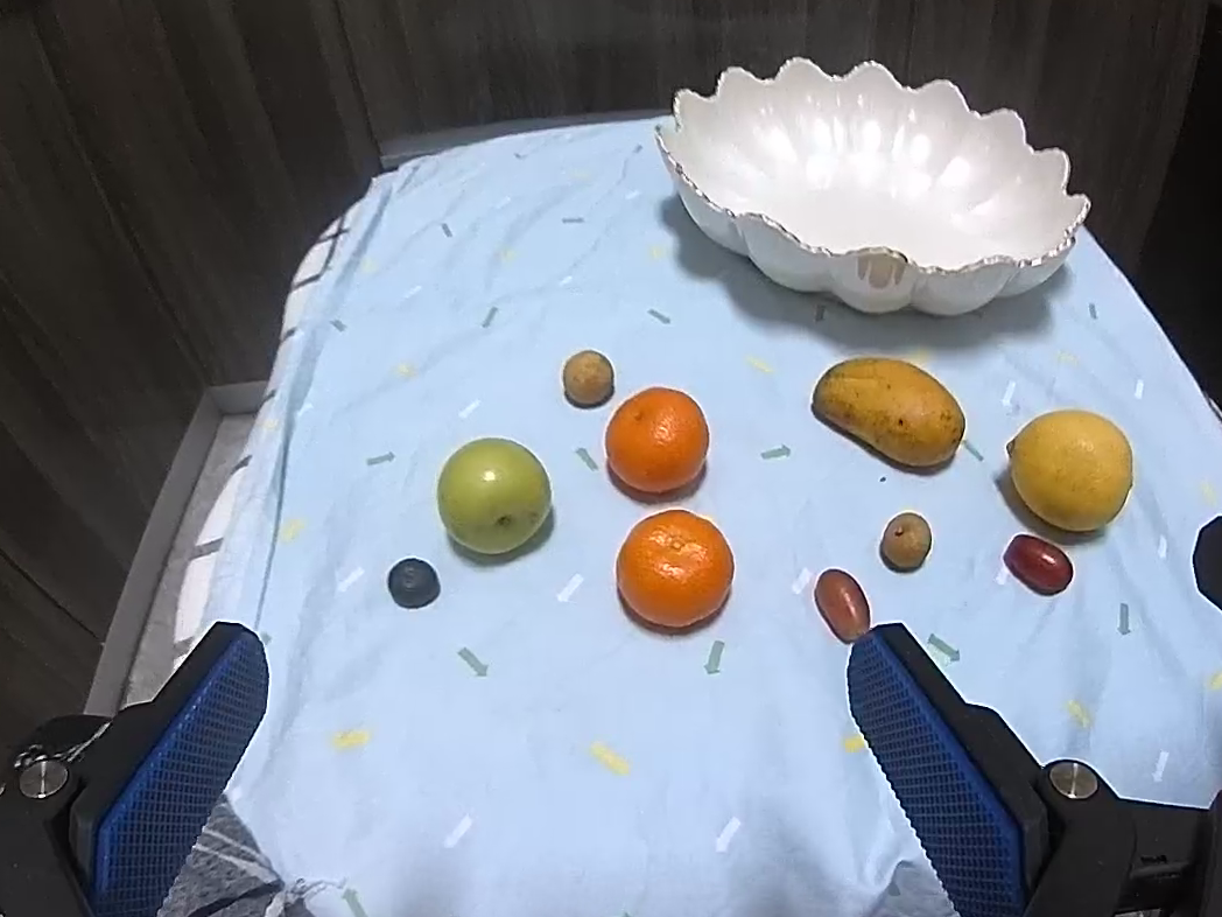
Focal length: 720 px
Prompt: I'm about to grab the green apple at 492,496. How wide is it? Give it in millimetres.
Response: 47 millimetres

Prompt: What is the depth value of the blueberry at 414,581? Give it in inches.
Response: 11.5 inches

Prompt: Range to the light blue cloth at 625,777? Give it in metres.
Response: 0.234 metres

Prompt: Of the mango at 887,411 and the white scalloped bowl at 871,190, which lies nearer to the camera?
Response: the mango

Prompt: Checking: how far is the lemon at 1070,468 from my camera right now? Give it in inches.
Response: 9.8 inches

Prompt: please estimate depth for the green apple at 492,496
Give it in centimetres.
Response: 28.5 centimetres

